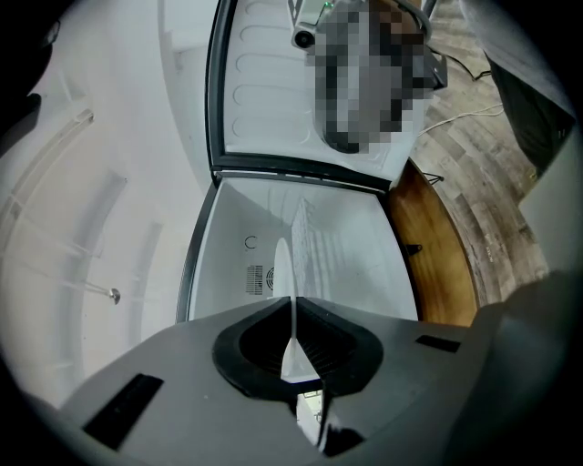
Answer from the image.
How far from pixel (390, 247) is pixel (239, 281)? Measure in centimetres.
Roughly 46.8 cm.

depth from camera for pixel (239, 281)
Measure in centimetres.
Roughly 39.7 cm.

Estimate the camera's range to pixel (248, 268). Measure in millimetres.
Roughly 425 mm.

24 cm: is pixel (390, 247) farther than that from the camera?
Yes.

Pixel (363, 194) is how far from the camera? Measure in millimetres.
Roughly 422 mm.

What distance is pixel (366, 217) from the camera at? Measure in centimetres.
Roughly 45.0 cm.

